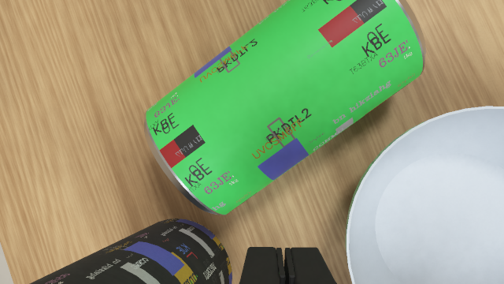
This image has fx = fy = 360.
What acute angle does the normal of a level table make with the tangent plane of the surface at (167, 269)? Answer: 0°.
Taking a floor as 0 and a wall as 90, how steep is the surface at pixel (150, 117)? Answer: 45°.
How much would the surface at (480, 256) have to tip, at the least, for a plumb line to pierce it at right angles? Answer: 0°.
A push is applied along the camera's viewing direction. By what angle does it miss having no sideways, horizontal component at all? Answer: 9°.
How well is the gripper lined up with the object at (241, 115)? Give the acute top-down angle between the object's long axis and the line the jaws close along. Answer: 36°.
